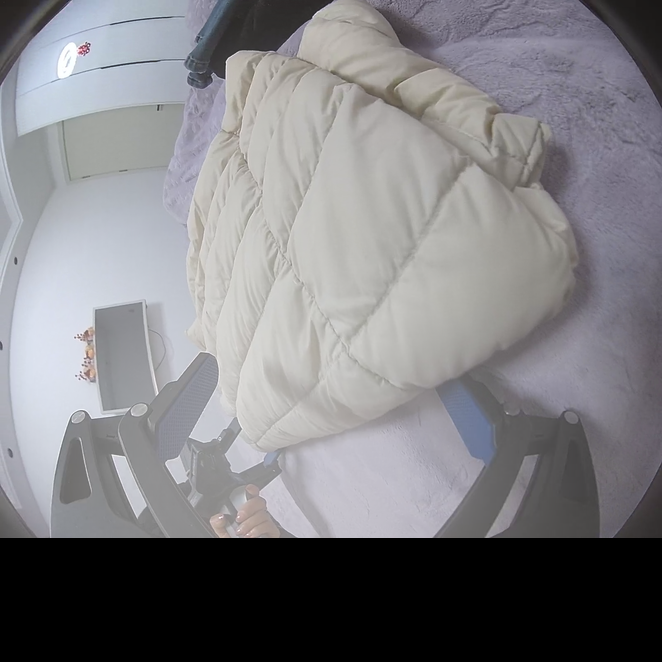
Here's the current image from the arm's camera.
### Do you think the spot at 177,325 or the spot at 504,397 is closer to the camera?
Of the spot at 177,325 and the spot at 504,397, the lower depth value goes to the spot at 504,397.

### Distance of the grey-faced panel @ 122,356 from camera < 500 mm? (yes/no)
no

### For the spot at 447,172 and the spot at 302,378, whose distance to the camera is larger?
Between the spot at 447,172 and the spot at 302,378, the one lying at greater depth is the spot at 302,378.

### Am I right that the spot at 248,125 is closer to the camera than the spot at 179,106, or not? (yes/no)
yes

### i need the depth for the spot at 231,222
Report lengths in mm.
Seen from the camera, the spot at 231,222 lies at a depth of 146 mm.

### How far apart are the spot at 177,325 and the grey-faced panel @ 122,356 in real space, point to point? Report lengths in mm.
The segment joining the spot at 177,325 and the grey-faced panel @ 122,356 has a length of 481 mm.

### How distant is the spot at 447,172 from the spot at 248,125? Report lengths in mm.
From the spot at 248,125 to the spot at 447,172 it is 135 mm.

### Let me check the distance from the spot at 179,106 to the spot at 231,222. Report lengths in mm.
The direct distance between the spot at 179,106 and the spot at 231,222 works out to 2737 mm.

